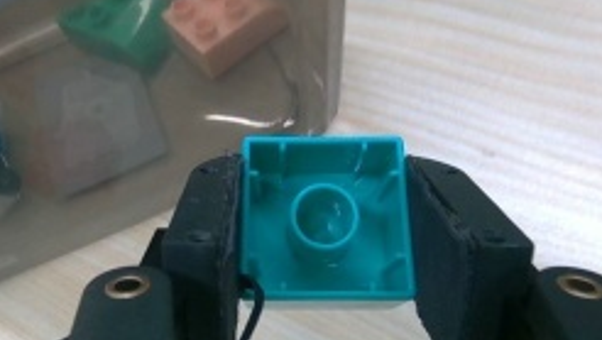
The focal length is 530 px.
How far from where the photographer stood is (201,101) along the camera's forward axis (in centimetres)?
16.2

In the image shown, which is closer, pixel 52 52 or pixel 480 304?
pixel 480 304

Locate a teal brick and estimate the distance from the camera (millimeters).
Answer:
[324,221], 106 millimeters

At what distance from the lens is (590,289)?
0.072 meters

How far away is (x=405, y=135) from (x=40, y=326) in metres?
0.159

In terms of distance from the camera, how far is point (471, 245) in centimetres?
7.4

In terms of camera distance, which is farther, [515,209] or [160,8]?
[515,209]

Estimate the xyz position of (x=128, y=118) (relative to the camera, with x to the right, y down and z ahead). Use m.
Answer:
(-0.050, -0.015, 0.152)

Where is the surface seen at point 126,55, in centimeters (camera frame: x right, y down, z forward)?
(-4.3, -2.9, 12.9)

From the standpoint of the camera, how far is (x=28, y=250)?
0.196m

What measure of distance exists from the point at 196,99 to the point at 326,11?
0.152ft

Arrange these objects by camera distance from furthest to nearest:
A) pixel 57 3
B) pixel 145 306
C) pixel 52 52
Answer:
1. pixel 52 52
2. pixel 57 3
3. pixel 145 306

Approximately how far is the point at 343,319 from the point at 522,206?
0.077m

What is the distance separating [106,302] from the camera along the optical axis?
0.217ft

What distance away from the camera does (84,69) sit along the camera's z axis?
12.8 cm

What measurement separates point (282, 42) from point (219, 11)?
0.027 meters

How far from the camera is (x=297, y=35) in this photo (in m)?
0.154

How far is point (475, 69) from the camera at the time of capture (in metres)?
0.226
